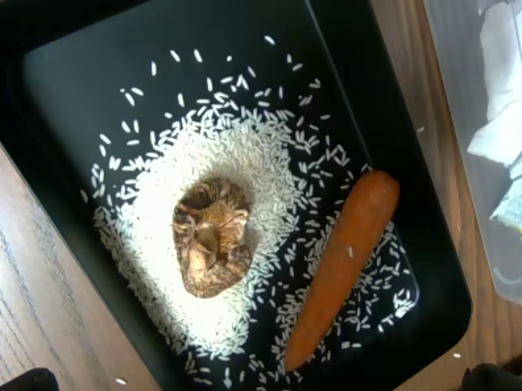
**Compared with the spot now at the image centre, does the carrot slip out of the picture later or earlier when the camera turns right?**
later

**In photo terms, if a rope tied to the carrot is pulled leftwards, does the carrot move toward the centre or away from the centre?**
toward the centre

